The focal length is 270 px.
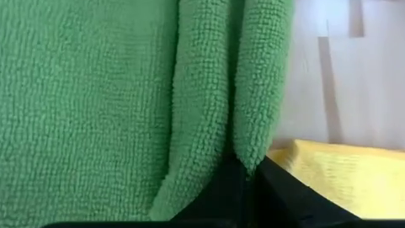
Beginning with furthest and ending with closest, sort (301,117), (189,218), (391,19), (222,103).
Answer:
1. (391,19)
2. (301,117)
3. (222,103)
4. (189,218)

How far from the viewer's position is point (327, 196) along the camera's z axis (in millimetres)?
158

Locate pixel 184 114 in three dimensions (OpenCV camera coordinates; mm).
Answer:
(-7, 0, 107)

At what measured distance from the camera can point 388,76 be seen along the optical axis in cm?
18.2

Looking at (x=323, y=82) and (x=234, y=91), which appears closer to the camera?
(x=234, y=91)

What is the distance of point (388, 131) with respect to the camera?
0.602 feet

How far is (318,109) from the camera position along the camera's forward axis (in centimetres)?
15.6

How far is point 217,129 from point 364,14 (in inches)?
5.55

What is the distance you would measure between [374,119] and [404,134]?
0.04 m

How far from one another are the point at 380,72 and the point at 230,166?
0.496 ft

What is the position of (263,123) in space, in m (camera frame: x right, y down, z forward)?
(0.023, 0.003, 0.099)

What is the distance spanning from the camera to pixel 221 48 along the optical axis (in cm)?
10.8

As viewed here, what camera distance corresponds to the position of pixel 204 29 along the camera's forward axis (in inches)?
4.27

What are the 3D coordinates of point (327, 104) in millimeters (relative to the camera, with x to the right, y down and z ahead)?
(75, -6, 159)

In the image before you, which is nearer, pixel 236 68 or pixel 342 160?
pixel 236 68

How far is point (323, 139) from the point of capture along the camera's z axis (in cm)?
15.9

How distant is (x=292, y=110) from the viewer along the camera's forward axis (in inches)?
5.84

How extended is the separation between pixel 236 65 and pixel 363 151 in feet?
0.37

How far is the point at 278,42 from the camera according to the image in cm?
10.6

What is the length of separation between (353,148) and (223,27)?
11.5 cm

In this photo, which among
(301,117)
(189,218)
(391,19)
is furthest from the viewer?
(391,19)

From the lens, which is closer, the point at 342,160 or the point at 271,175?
the point at 271,175

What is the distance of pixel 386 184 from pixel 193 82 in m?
0.15
